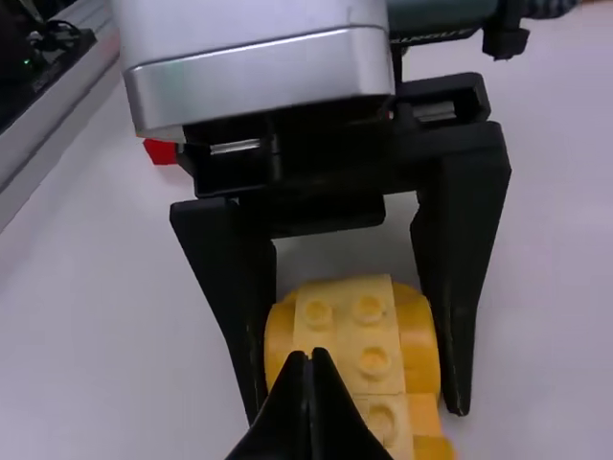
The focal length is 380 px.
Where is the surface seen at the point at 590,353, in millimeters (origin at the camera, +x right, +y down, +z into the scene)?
(99, 41, 130)

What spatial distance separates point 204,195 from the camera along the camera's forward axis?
0.111m

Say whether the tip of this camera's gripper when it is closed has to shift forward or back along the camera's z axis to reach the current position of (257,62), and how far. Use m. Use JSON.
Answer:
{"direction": "back", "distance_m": 0.024}

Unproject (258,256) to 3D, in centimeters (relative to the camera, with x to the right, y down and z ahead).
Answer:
(-1.7, 0.8, 13.3)

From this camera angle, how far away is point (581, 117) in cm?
21.3

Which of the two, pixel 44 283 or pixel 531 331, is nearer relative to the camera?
pixel 531 331

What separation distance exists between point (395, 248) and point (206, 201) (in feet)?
0.320

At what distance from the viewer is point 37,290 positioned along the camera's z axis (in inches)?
7.67

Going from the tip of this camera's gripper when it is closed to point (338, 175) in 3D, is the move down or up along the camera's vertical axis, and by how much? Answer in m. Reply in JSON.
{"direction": "up", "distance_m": 0.052}

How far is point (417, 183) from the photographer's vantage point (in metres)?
0.115

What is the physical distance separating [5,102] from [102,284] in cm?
18.5

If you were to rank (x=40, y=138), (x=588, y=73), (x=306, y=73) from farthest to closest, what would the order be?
(x=40, y=138), (x=588, y=73), (x=306, y=73)

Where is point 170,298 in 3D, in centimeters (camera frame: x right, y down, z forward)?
(-6.5, 3.0, 17.7)

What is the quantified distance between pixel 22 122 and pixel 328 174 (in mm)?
272

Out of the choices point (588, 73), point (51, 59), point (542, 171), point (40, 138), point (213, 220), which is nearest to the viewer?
point (213, 220)

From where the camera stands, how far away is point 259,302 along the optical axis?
0.394 feet

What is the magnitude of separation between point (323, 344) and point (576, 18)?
342 millimetres

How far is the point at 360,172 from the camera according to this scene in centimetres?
10.9

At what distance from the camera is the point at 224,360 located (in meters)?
0.152

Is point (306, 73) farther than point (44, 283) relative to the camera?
No

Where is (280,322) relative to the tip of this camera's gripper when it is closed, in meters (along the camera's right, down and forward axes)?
(-0.009, -0.007, 0.023)

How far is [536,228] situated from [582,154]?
6.1cm

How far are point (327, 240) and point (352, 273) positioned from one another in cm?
2.4

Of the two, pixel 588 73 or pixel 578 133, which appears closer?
pixel 578 133

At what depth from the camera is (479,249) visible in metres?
0.105

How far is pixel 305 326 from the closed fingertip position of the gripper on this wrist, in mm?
19

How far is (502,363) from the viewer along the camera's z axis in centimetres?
13.3
